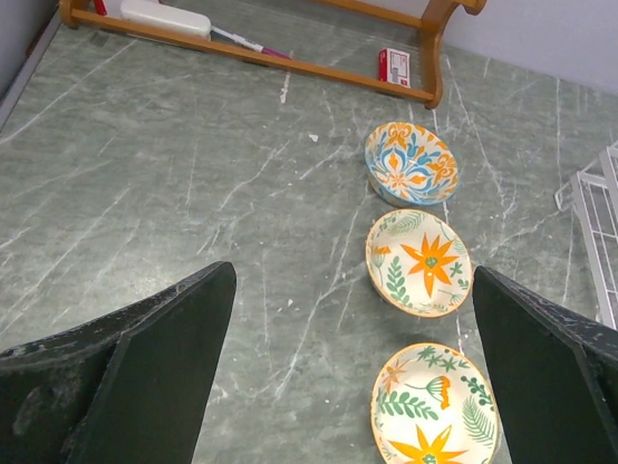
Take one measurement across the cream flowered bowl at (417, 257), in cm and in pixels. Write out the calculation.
Real size ≈ 12.1 cm
Edge pixels: (376, 222), (459, 305)
Size in the image = √((459 − 376)² + (305 − 222)²) = 117 px
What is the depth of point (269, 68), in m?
0.596
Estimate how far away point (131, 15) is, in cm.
52.1
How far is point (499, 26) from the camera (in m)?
0.733
